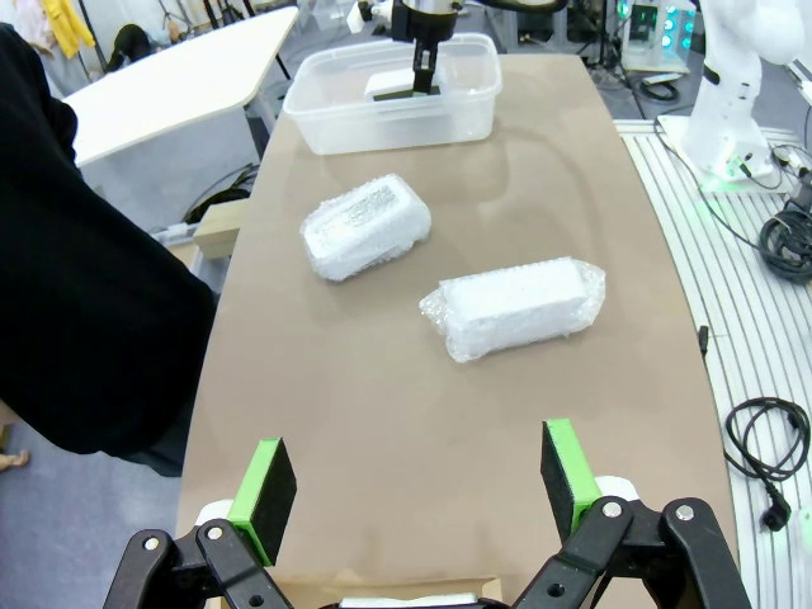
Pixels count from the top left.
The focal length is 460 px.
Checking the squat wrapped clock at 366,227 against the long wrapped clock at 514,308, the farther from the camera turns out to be the squat wrapped clock.
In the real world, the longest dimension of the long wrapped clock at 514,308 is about 16.8 centimeters.
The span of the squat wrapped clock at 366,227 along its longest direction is 15.1 centimeters.
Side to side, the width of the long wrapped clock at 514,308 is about 8.1 centimeters.
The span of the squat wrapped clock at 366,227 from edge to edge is 10.1 centimeters.
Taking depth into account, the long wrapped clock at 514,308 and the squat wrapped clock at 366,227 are 20.5 centimeters apart.
